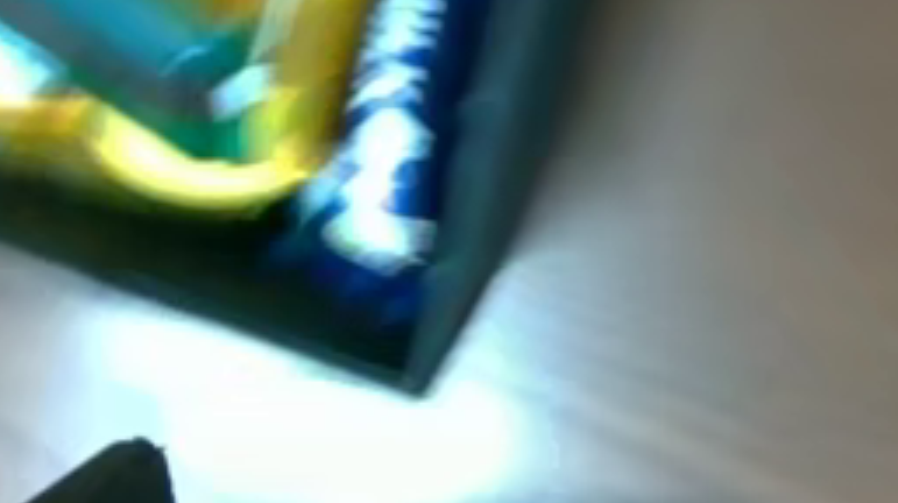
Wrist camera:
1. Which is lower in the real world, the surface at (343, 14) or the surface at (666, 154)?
surface at (666, 154)
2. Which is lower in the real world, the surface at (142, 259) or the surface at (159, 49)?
surface at (142, 259)
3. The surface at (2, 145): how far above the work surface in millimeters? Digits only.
51
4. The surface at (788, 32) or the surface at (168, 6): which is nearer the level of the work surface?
surface at (788, 32)
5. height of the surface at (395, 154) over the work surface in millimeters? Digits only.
68
